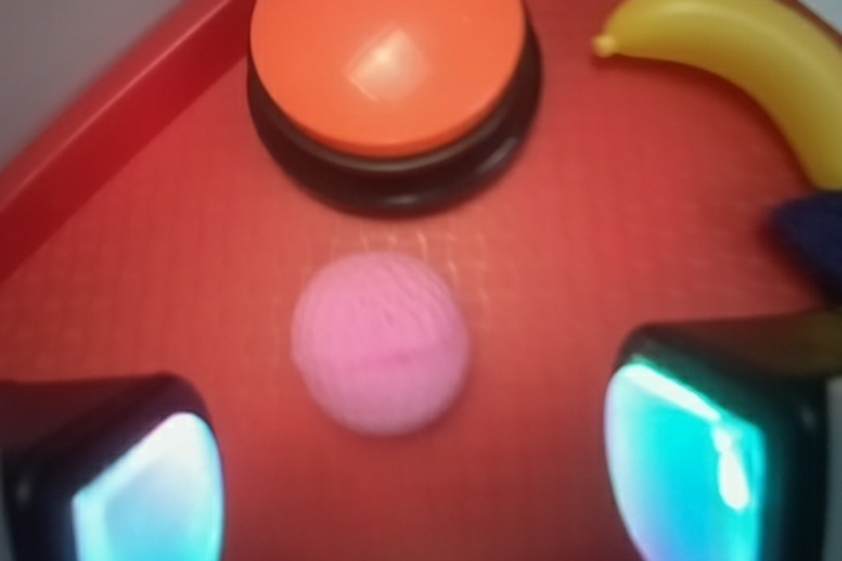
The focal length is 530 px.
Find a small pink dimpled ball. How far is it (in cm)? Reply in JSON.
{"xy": [381, 333], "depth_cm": 11.7}
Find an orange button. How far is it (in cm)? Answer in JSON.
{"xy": [388, 24], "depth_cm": 13.0}
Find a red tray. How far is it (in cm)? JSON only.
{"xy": [145, 241], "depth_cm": 15.8}
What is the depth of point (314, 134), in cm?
13.1
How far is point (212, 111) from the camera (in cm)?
16.8
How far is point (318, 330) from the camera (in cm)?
11.8
